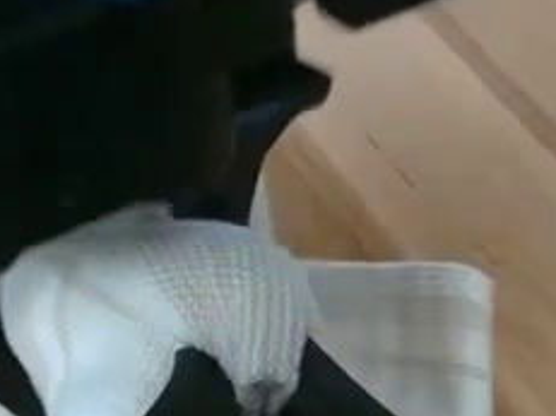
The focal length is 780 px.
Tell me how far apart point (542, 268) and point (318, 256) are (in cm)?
6.5

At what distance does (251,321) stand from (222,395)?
0.018 meters

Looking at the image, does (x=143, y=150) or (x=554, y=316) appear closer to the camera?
(x=143, y=150)

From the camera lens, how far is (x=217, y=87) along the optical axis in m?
0.100

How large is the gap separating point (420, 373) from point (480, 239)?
4.2cm

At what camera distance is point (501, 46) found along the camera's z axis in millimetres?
238

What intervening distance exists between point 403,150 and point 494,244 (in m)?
0.040

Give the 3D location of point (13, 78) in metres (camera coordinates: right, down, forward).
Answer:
(-0.030, -0.015, 0.085)

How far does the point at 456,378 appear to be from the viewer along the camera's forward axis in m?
0.210

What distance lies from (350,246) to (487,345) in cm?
5.2

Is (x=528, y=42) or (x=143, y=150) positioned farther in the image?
(x=528, y=42)

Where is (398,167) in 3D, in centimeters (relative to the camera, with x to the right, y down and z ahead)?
(3.5, -1.2, 24.2)

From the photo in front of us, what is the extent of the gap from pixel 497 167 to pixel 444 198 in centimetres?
1.7

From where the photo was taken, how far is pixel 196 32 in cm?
9.3

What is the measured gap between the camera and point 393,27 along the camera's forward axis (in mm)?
256

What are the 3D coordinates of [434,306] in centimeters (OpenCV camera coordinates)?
(4.2, 2.7, 21.8)

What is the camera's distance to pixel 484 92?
9.30 inches

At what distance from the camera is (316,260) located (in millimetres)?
236

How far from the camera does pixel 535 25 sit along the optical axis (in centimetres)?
23.5

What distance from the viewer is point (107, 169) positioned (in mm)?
97
